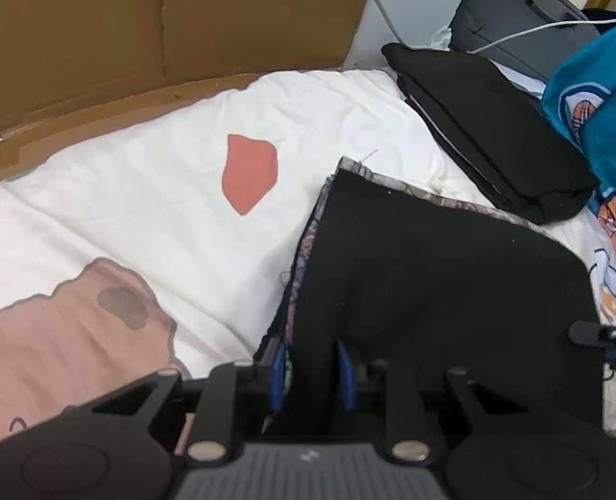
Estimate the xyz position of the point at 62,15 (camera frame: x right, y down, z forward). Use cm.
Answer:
(-23.5, -23.1, 21.5)

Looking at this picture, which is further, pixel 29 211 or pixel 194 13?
pixel 194 13

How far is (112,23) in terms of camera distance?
0.829 ft

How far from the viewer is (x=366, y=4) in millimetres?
357

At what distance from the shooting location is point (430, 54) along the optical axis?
419mm

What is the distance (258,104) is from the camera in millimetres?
318

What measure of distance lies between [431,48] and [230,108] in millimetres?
369

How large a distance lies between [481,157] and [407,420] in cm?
34.3

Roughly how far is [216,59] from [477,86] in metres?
0.33

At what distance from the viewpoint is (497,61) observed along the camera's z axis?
67.7 centimetres

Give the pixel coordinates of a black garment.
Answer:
[444, 283]

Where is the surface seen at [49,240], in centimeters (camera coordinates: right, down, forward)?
(-18.5, -0.9, 19.9)

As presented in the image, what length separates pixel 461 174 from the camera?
339 millimetres

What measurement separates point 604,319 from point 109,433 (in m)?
0.43

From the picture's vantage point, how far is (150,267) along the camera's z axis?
0.21m

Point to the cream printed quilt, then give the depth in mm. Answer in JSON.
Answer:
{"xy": [134, 217], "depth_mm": 230}

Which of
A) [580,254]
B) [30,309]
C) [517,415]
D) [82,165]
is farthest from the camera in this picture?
[580,254]

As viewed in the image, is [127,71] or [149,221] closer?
[149,221]

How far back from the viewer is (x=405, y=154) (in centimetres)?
32.6
